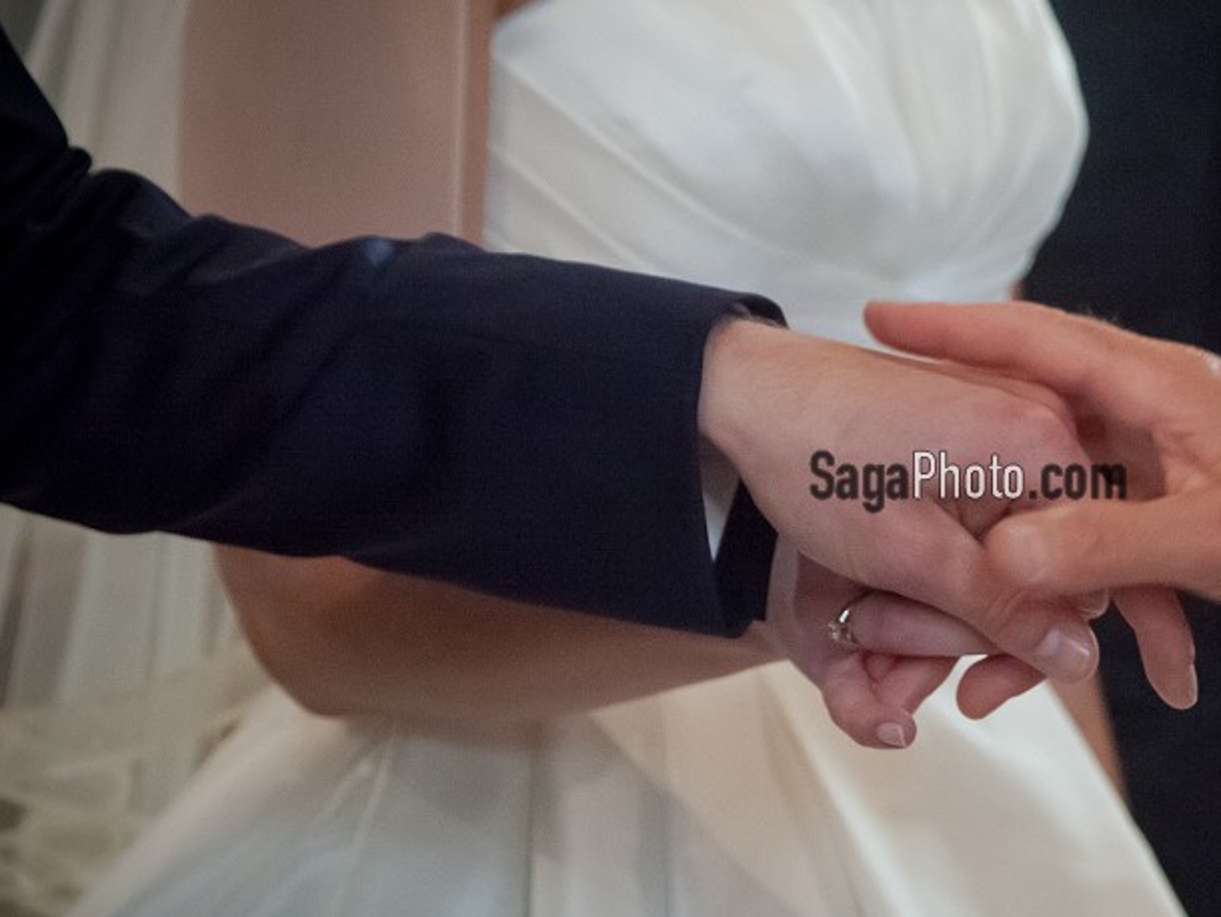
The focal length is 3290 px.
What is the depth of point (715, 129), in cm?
126.3
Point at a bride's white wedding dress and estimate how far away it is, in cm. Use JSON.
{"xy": [671, 905], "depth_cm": 120.5}
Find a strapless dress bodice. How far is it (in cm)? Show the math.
Location: (791, 109)
Opposite edges: (495, 109), (1077, 105)
Size in pixels = √((1077 − 495)² + (109 − 105)²) = 582 px
True size ≈ 23.0 cm
Depth = focal length × true size ÷ size in pixels = 3290 × 23.0 ÷ 582 = 130.0 cm
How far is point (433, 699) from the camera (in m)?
1.203
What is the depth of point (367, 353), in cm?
112.0
